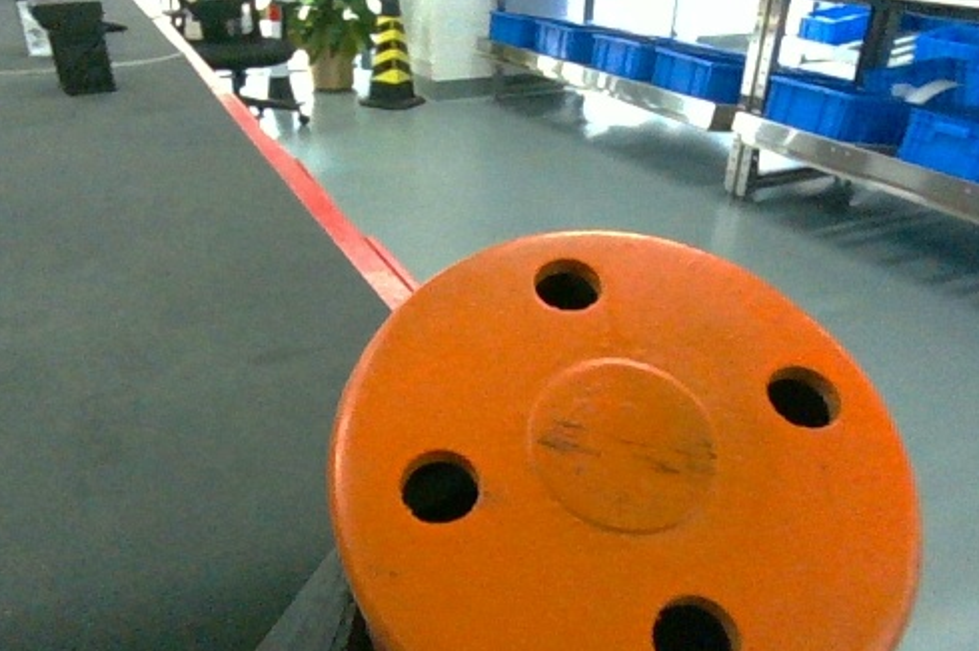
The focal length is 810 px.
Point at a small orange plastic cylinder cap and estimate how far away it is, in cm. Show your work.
Pixel: (628, 508)
Edges: (357, 599), (893, 425)
Apparent size = √((893 − 357)² + (599 − 425)²) = 564 px
Actual size ≈ 4.6 cm
Distance = focal length × actual size ÷ apparent size = 810 × 4.6 ÷ 564 = 6.6 cm
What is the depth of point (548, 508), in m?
0.063
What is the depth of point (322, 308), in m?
0.635
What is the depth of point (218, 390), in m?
0.529
